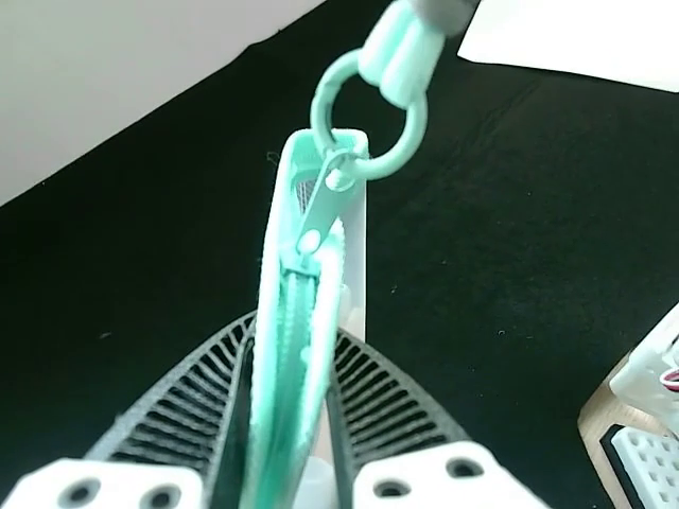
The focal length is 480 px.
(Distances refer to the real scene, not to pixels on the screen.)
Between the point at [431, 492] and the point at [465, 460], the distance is 1 cm.
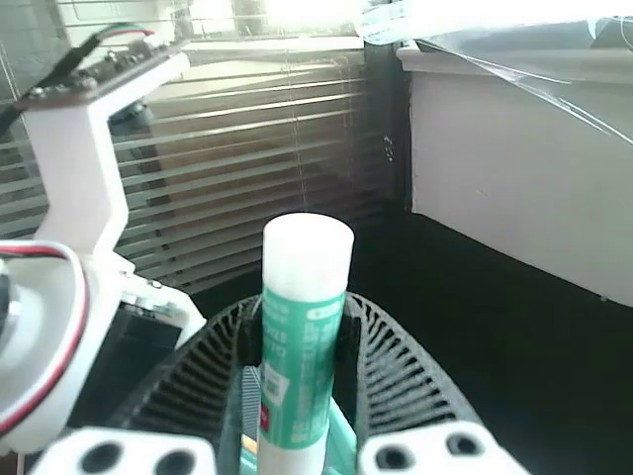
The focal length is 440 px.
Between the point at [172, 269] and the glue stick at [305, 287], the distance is 62 cm.
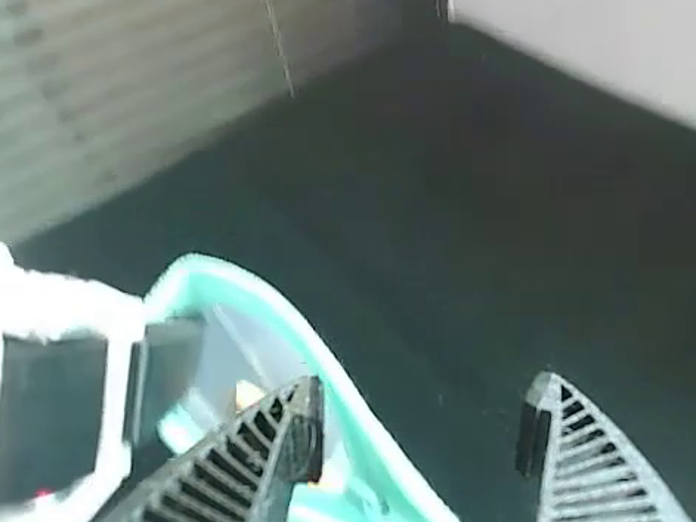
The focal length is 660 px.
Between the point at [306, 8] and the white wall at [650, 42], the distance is 35 cm.
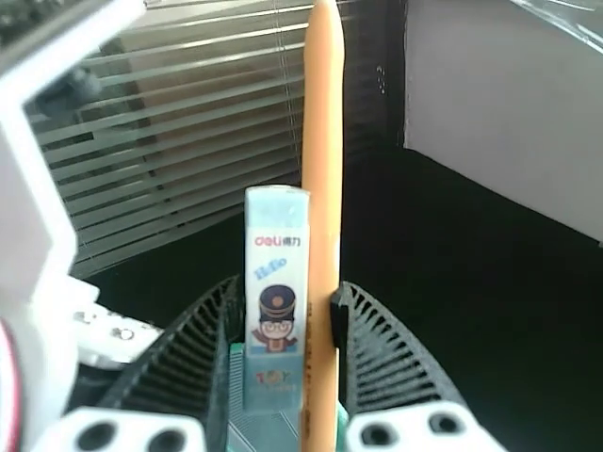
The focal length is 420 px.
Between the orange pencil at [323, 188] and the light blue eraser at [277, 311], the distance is 4 cm.
